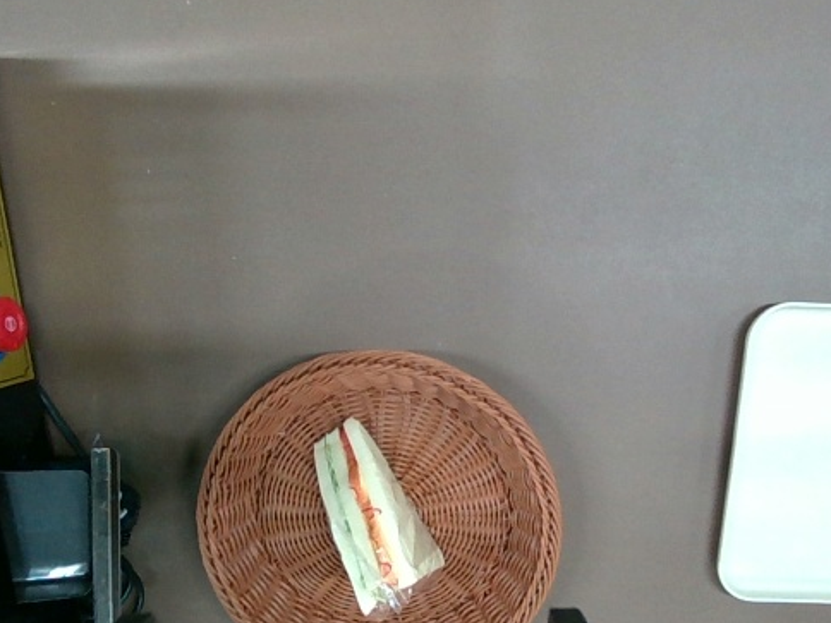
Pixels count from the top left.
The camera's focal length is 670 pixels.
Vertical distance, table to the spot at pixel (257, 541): 2 centimetres
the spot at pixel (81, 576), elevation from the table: 5 centimetres
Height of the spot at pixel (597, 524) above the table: 0 centimetres
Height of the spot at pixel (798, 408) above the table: 0 centimetres
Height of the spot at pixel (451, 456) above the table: 2 centimetres
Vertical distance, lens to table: 56 centimetres
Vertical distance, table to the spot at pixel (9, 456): 6 centimetres
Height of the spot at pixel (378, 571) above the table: 13 centimetres
